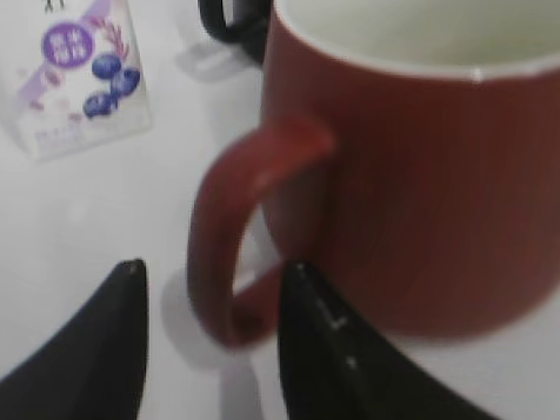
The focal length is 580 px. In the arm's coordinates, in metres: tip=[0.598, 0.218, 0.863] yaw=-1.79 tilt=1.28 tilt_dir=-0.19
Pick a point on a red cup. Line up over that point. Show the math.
Red cup: pixel (405, 162)
Where the gripper would land: (223, 414)
Offset right in the image ~ 0.042 m
Offset up in the image ~ 0.022 m
Image right, in the arm's axes = (cos(yaw), sin(yaw)) = (cos(-1.79), sin(-1.79)) = (-0.217, -0.976)
Image up, in the arm's axes = (-sin(yaw), cos(yaw)) = (0.976, -0.217)
Move = offset right * image right + offset up * image up = 0.042 * (-0.217, -0.976) + 0.022 * (0.976, -0.217) = (0.012, -0.046) m
Target = tip + move = (0.598, 0.218) + (0.012, -0.046) = (0.610, 0.172) m
Length of the move = sqrt(0.012**2 + (-0.046)**2) = 0.048 m
Already lined up (within 0.02 m)? 0.048 >= 0.02, so no
